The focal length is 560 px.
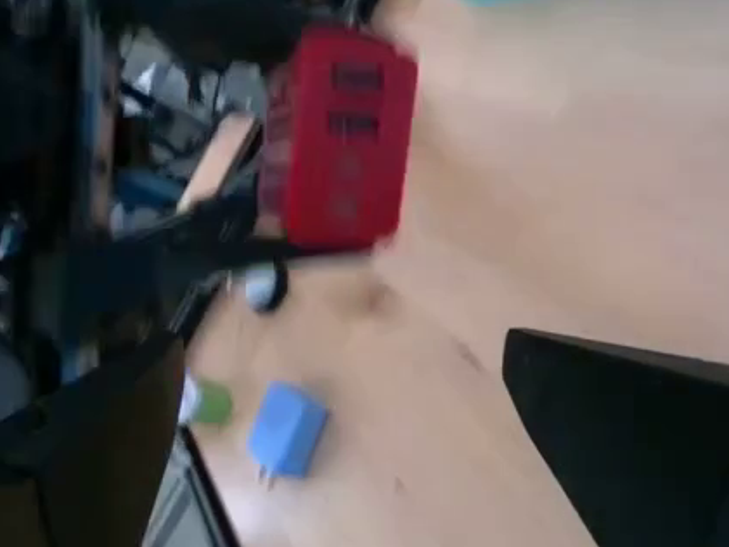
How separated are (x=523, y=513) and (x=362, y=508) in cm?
11.0

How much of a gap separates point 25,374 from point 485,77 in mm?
353

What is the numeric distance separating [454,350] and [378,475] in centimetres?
9.3

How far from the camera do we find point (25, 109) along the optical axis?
13.5 centimetres

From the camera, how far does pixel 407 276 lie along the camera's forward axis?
1.288 feet

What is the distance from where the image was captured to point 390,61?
0.127m

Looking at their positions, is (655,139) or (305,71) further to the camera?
(655,139)

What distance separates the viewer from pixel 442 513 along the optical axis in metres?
0.322

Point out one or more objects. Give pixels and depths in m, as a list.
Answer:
- block (341, 130): 0.127 m

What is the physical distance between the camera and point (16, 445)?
5.9cm

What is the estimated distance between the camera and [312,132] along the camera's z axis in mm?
125

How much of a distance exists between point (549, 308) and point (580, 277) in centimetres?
2.3

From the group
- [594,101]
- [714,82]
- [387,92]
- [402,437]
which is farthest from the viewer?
[402,437]

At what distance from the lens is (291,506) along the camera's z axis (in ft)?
1.327

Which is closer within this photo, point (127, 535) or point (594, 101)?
point (127, 535)

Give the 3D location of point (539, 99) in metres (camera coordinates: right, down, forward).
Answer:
(0.107, -0.108, 0.360)

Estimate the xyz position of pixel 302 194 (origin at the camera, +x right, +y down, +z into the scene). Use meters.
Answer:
(-0.014, -0.018, 0.127)

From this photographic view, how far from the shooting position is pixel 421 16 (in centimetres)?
46.8
